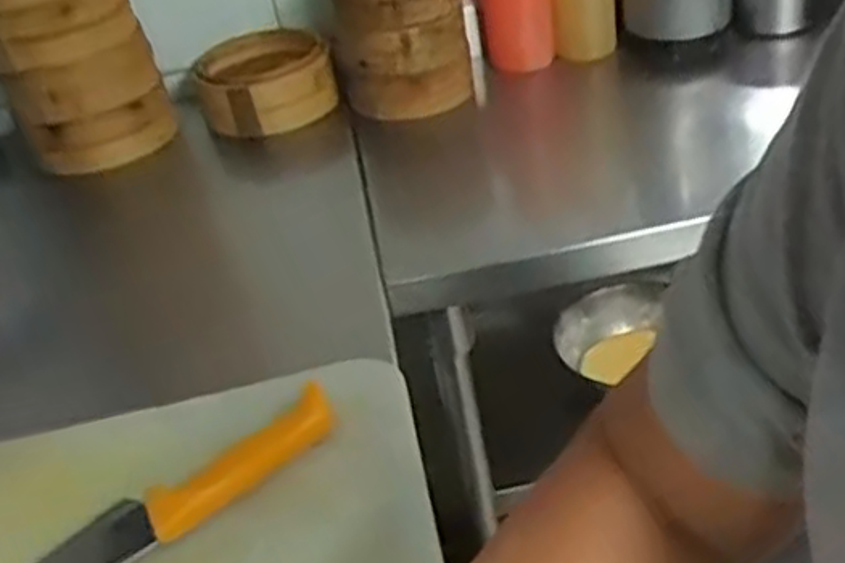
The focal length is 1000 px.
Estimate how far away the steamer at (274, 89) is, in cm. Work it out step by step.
Endpoints: (193, 82), (337, 83)
Real size: about 16.6 cm
Apparent size = sqrt((337 - 193)^2 + (83 - 82)^2) = 144 px
Depth = focal length * real size / apparent size = 1000 * 16.6 / 144 = 115.3 cm
